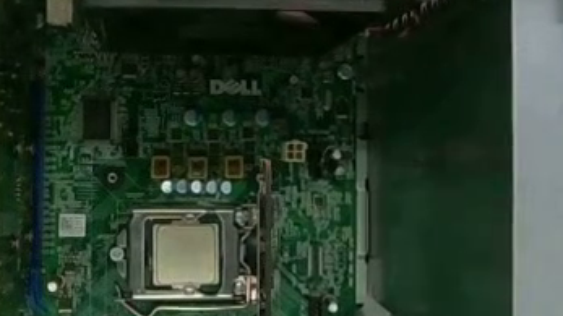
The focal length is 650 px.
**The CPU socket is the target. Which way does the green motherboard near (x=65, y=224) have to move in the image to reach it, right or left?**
Right.

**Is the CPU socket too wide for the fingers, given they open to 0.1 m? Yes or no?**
No.

